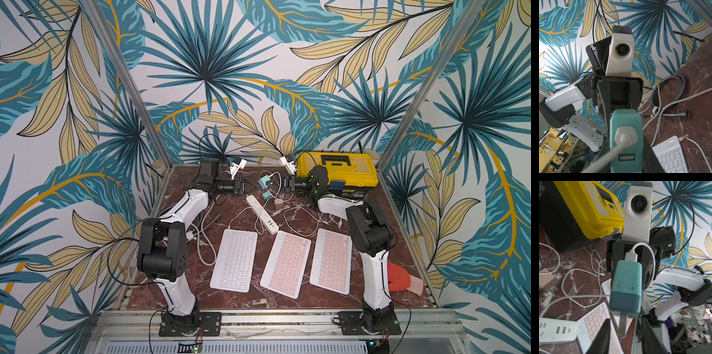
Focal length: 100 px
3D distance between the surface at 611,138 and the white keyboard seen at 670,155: 321 mm
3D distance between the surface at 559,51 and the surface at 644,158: 773 mm
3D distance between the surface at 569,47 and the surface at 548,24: 159 mm
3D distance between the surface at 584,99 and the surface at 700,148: 345 mm
